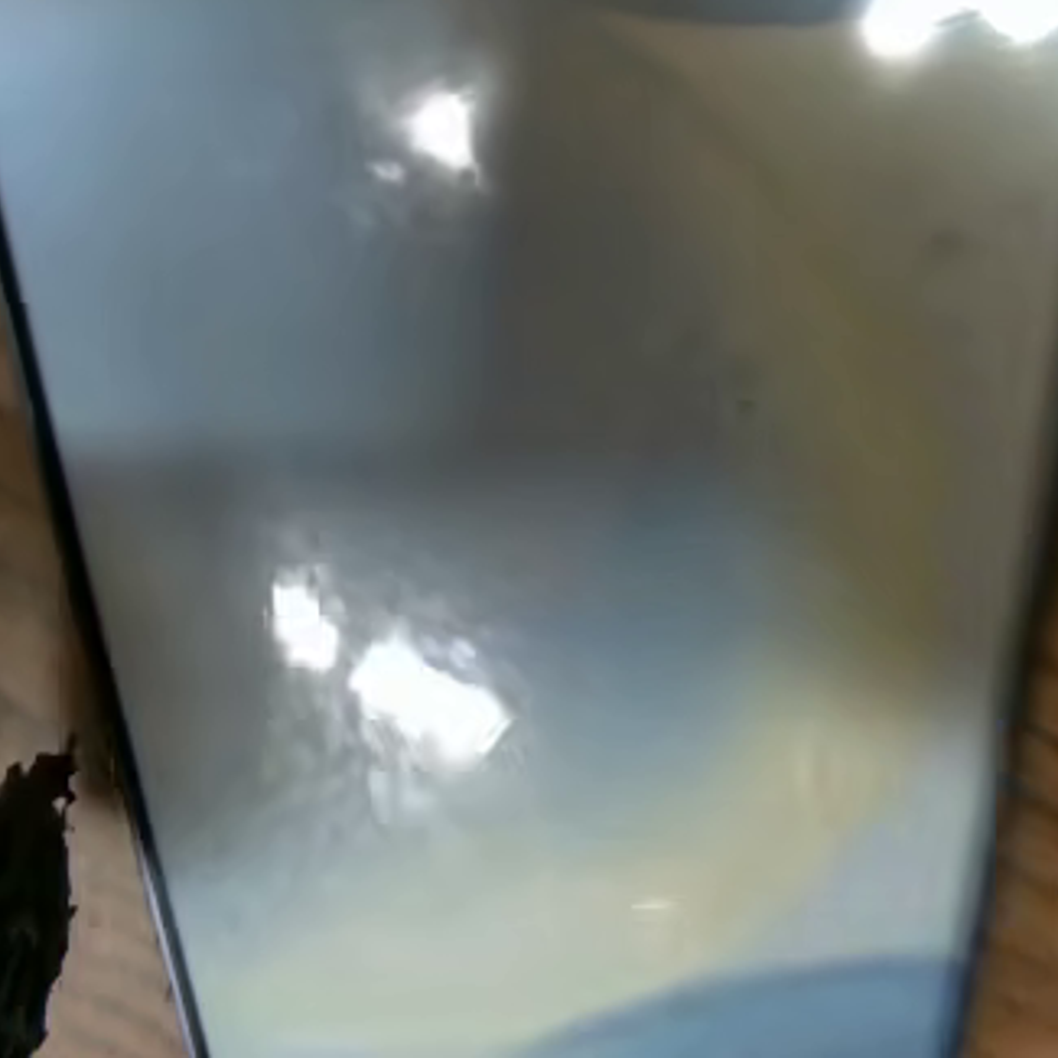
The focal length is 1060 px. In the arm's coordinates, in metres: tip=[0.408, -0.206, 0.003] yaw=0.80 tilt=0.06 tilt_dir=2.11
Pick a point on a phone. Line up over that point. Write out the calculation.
Phone: pixel (555, 206)
Where the gripper would land: (571, 821)
Error right in the image ≈ -0.002 m
Error up in the image ≈ 0.057 m
Image right, in the arm's axes = (cos(yaw), sin(yaw)) = (cos(0.80), sin(0.80)) = (0.697, 0.717)
Image up, in the arm's axes = (-sin(yaw), cos(yaw)) = (-0.717, 0.697)
Move = error right · image right + error up · image up = -0.002 · (0.697, 0.717) + 0.057 · (-0.717, 0.697) = (-0.042, 0.038) m
New position = tip + move = (0.408, -0.206) + (-0.042, 0.038) = (0.366, -0.168) m
Length of the move = √((-0.042)² + 0.038²) = 0.057 m
Lined up to begin with (within 0.02 m)? 0.057 ≥ 0.02, so no
